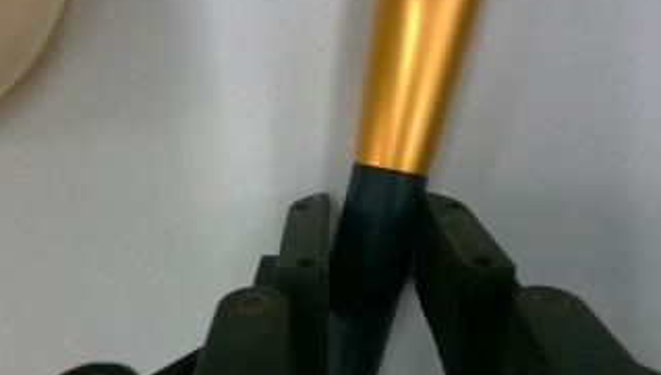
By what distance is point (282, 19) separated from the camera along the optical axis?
0.108 meters

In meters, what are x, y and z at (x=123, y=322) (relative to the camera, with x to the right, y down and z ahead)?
(-0.053, 0.034, 0.113)

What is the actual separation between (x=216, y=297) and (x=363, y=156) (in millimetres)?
54

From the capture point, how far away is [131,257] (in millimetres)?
112

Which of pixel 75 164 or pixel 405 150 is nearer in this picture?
pixel 405 150

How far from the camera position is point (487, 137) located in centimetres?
10.9

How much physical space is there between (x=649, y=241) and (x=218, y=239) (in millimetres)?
108

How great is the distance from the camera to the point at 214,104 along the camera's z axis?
0.110m

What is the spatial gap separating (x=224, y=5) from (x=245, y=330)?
0.262ft

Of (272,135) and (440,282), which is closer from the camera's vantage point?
(440,282)

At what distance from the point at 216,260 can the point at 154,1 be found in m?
0.064

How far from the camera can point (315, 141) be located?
0.110 metres

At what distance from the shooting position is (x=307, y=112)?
109 millimetres

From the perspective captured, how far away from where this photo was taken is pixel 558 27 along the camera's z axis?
0.107 m

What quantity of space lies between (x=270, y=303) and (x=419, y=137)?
0.041 meters

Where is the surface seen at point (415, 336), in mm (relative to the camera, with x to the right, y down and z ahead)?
(22, 38, 112)

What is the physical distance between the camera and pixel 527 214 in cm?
11.0

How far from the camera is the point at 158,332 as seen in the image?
0.114m

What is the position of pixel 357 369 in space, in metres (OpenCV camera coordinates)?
(0.006, 0.038, 0.093)

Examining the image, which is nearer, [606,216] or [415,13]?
[415,13]

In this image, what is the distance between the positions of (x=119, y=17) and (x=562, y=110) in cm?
10.9
